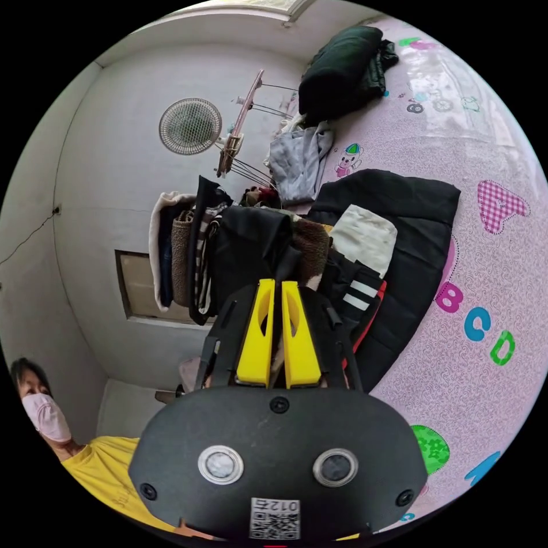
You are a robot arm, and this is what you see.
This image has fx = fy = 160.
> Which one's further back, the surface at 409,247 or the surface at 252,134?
surface at 252,134
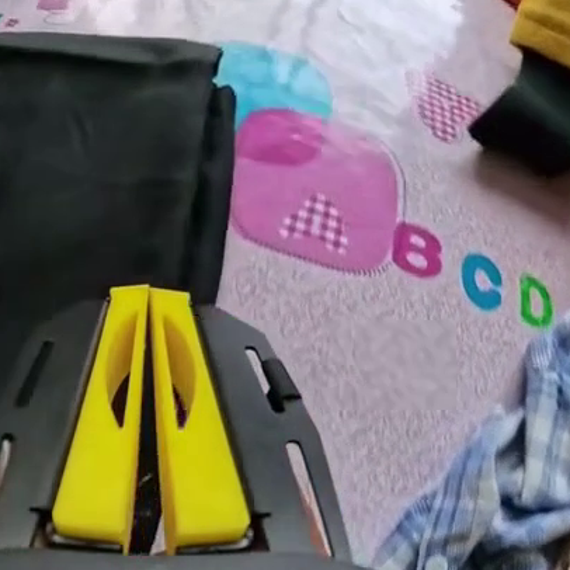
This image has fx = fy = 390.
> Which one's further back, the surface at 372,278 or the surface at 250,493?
surface at 372,278
